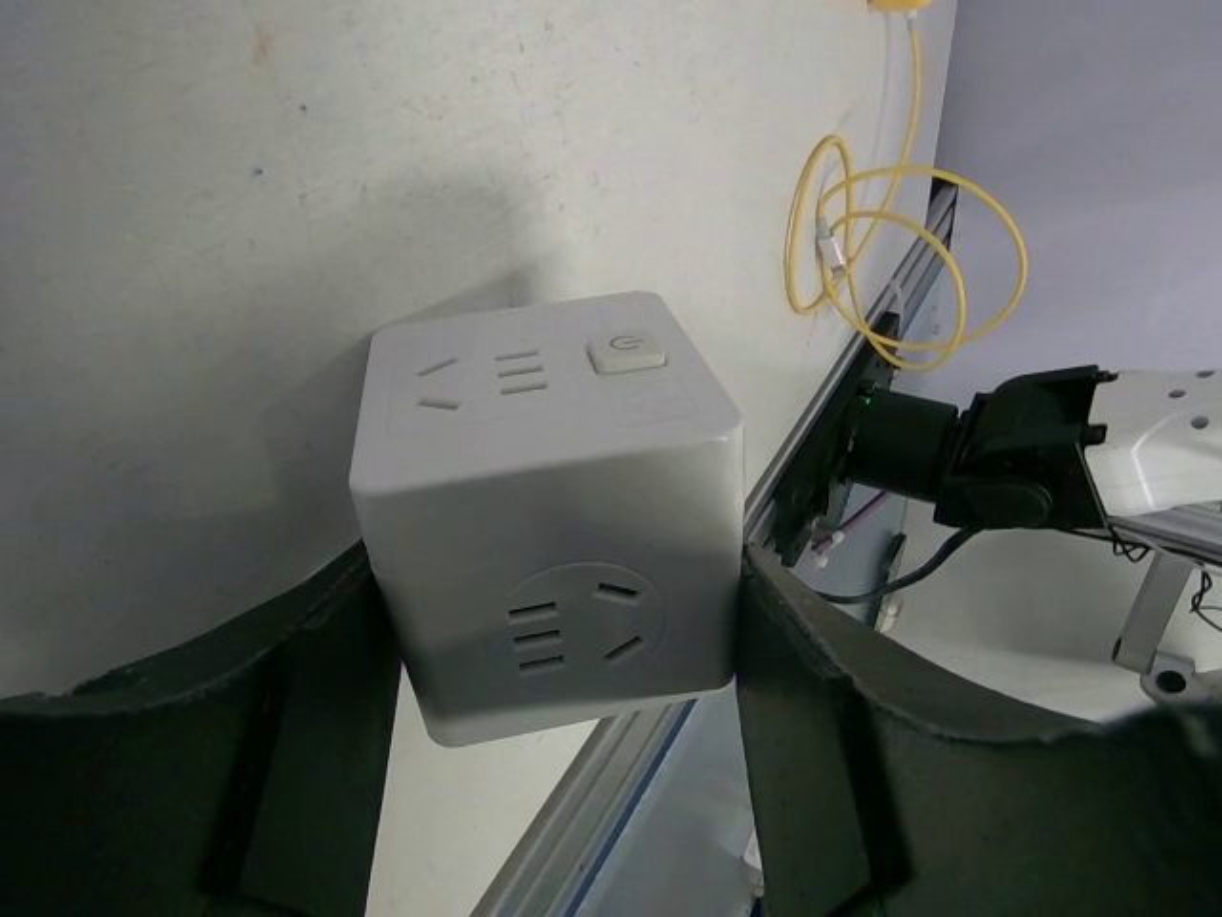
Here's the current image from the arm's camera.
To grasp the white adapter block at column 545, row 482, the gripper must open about 5.7 cm.
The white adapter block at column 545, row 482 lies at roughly 10.8 cm from the camera.
